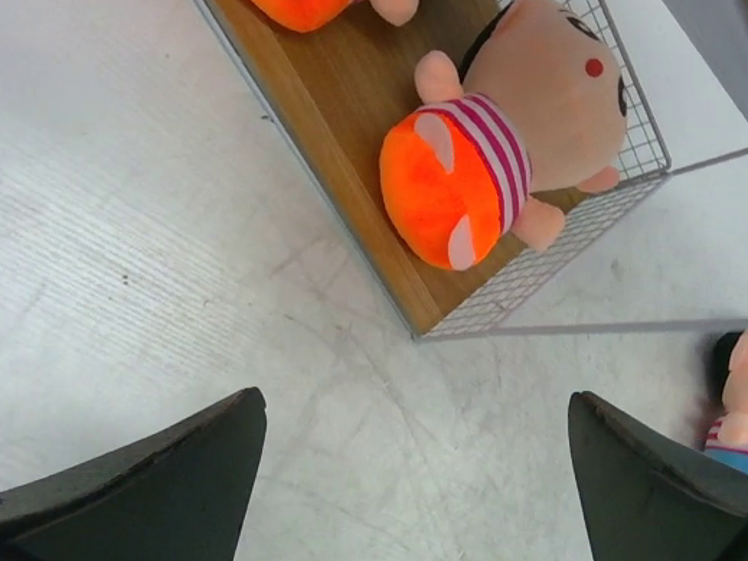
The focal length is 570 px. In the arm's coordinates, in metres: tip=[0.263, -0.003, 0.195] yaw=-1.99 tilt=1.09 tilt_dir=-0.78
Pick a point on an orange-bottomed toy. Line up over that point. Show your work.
Orange-bottomed toy: pixel (299, 6)
Going straight down, the gripper lands at: (239, 393)
Offset right in the picture ≈ 0.004 m
Offset up in the picture ≈ 0.185 m
Picture right, in the arm's axes = (cos(yaw), sin(yaw)) = (cos(-1.99), sin(-1.99)) = (-0.407, -0.913)
Picture up, in the arm's axes = (-sin(yaw), cos(yaw)) = (0.913, -0.407)
Move = offset right · picture right + offset up · picture up = 0.004 · (-0.407, -0.913) + 0.185 · (0.913, -0.407) = (0.167, -0.079) m
New position = tip + move = (0.263, -0.003) + (0.167, -0.079) = (0.430, -0.082) m
Distance to move = √(0.167² + (-0.079)²) = 0.185 m
Already lined up (within 0.02 m)? 0.185 ≥ 0.02, so no
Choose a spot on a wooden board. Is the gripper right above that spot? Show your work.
Wooden board: pixel (336, 84)
Going straight down, the gripper lands at: (239, 393)
Offset right in the picture ≈ 0.042 m
Offset up in the picture ≈ 0.176 m
Picture right, in the arm's axes = (cos(yaw), sin(yaw)) = (cos(-1.99), sin(-1.99)) = (-0.407, -0.913)
Picture up, in the arm's axes = (-sin(yaw), cos(yaw)) = (0.913, -0.407)
Move = offset right · picture right + offset up · picture up = 0.042 · (-0.407, -0.913) + 0.176 · (0.913, -0.407) = (0.144, -0.110) m
New position = tip + move = (0.263, -0.003) + (0.144, -0.110) = (0.407, -0.113) m
Distance to move = √(0.144² + (-0.110)²) = 0.181 m
Lined up (within 0.02 m)? 0.181 ≥ 0.02, so no
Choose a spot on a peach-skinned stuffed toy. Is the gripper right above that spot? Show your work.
Peach-skinned stuffed toy: pixel (532, 121)
Going straight down, the gripper lands at: (239, 393)
Offset right in the picture ≈ 0.119 m
Offset up in the picture ≈ 0.144 m
Picture right, in the arm's axes = (cos(yaw), sin(yaw)) = (cos(-1.99), sin(-1.99)) = (-0.407, -0.913)
Picture up, in the arm's axes = (-sin(yaw), cos(yaw)) = (0.913, -0.407)
Move = offset right · picture right + offset up · picture up = 0.119 · (-0.407, -0.913) + 0.144 · (0.913, -0.407) = (0.083, -0.167) m
New position = tip + move = (0.263, -0.003) + (0.083, -0.167) = (0.346, -0.170) m
Distance to move = √(0.083² + (-0.167)²) = 0.186 m
Lined up (within 0.02 m)? 0.186 ≥ 0.02, so no
